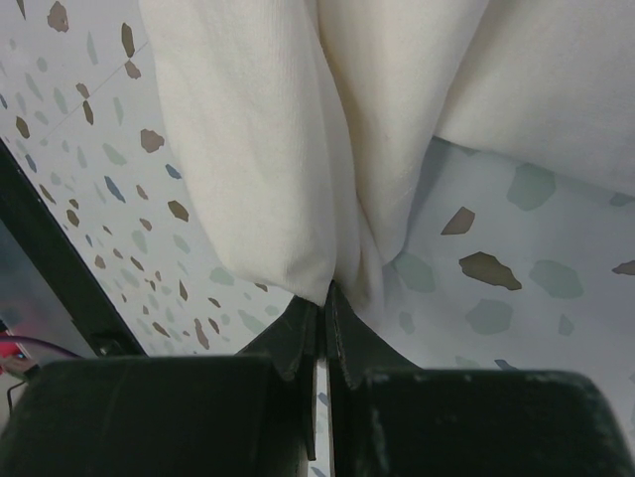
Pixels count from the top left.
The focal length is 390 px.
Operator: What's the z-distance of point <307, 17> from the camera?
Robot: 4.0 inches
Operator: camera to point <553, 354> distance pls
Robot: 5.3 inches
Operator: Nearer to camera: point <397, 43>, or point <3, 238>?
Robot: Point <397, 43>
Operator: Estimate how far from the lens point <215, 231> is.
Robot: 5.1 inches
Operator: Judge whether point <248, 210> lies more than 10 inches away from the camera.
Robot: No
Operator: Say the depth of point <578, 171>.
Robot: 4.0 inches
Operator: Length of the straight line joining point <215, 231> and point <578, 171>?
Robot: 4.2 inches
